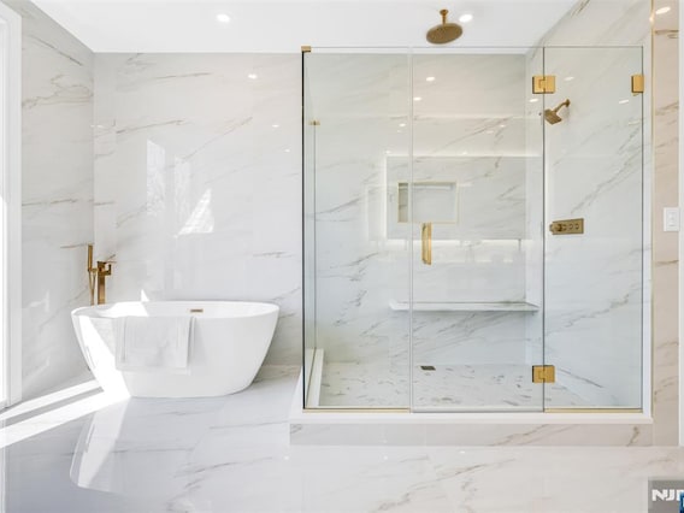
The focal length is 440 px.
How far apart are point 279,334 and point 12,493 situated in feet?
6.67

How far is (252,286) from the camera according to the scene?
140 inches

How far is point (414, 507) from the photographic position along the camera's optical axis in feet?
5.32

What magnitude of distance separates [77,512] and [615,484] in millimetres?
2054

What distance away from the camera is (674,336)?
6.89 feet

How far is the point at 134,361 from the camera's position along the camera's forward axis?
269 cm

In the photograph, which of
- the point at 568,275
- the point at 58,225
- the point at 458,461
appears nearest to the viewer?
the point at 458,461

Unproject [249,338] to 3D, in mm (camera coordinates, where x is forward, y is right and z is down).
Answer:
(2817, -585, 524)

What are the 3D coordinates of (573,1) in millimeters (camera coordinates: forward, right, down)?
(2721, 1415, -1555)

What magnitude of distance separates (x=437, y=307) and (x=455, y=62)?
1.24 metres

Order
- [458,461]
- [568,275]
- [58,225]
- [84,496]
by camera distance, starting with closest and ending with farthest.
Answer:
[84,496], [458,461], [568,275], [58,225]

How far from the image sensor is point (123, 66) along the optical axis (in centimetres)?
356

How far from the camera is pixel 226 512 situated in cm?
159

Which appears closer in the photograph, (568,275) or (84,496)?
(84,496)

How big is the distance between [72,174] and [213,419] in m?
2.16

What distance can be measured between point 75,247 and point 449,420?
292 centimetres

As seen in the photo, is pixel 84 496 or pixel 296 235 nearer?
pixel 84 496

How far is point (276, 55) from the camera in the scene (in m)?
3.54

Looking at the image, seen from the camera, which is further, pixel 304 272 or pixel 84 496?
pixel 304 272

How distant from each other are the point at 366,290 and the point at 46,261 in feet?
7.44

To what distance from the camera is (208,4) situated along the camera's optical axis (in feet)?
9.24

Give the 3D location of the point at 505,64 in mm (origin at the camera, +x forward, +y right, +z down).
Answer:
(2249, 824, -970)

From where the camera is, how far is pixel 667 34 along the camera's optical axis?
6.81 feet
